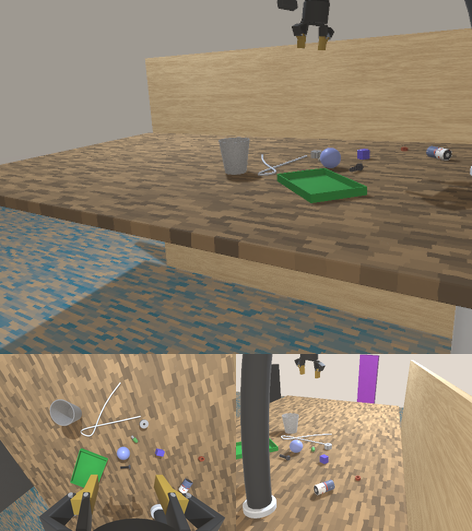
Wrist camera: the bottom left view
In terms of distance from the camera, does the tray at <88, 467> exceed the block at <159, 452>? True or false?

True

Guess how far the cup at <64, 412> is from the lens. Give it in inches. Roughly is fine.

I'd say 16 inches.

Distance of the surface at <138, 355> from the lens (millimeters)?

Roughly 365 millimeters from the viewpoint.

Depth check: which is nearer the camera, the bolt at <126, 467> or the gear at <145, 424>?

That's the gear.

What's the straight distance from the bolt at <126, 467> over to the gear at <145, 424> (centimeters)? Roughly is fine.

The distance is about 21 centimeters.

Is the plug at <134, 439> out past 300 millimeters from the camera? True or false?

True

